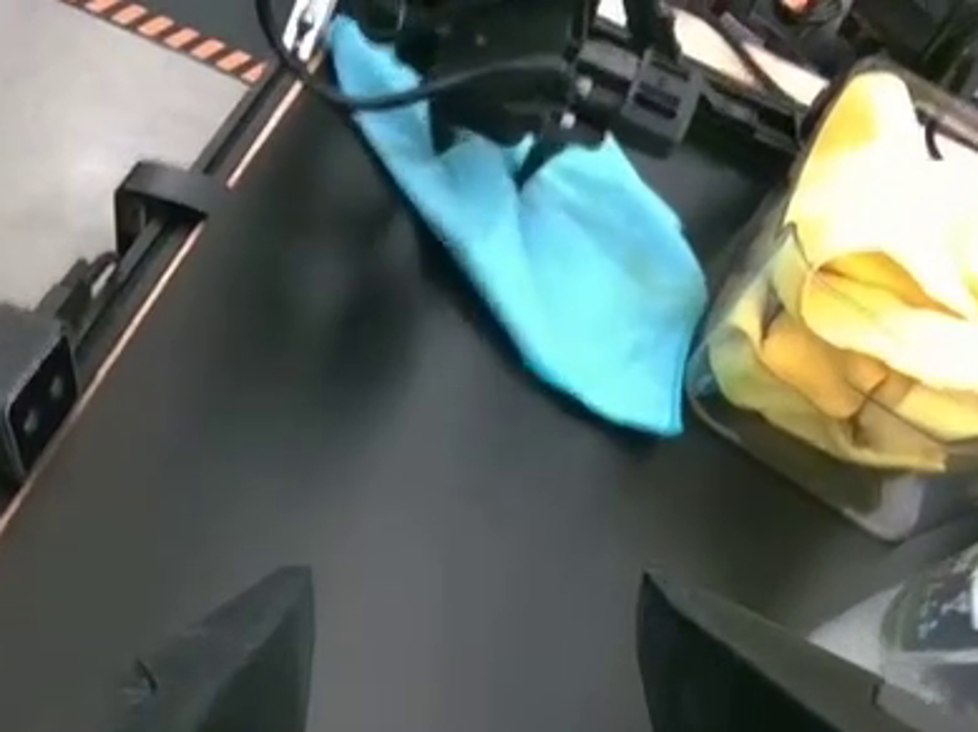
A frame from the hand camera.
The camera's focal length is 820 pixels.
> How big is the gap between the gripper tips and the blue towel at pixel <571, 252>?
around 37.1 cm
> How far is the yellow cloth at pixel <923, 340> from my fingertips?
around 32.9 cm
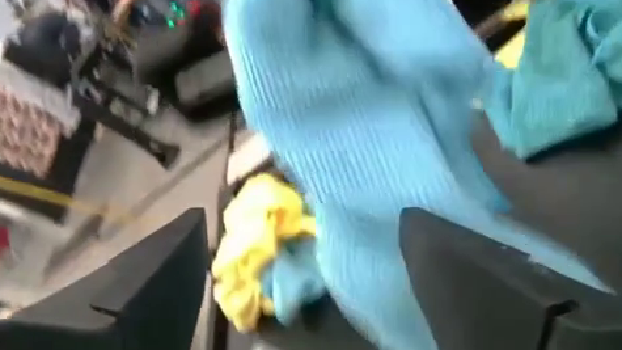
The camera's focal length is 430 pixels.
> How big is the gap between the gripper tips and the blue towel at pixel <599, 66>?
around 41.3 cm
